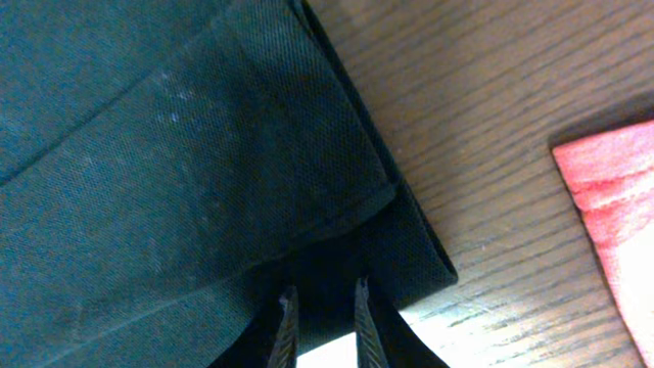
Query: So how far away from us is point (408, 91) in this picture?
Result: Its depth is about 96 mm.
Query: From the camera, how far is point (499, 104)?
Result: Somewhere near 93 mm.
Query: Find the distance between point (110, 40) and point (276, 73).
Result: That's roughly 55 mm.
Query: From this vantage point, how far off is point (276, 73)?
Result: Its depth is about 96 mm.
Query: Distance, point (408, 91) to point (499, 104)?
Result: approx 26 mm
Query: Roughly how far is point (461, 282) from point (614, 226) in the actual scene?
Result: It's about 43 mm.
Query: Checking: how far is point (331, 296) from my camera right now?
Result: I'd estimate 104 mm.
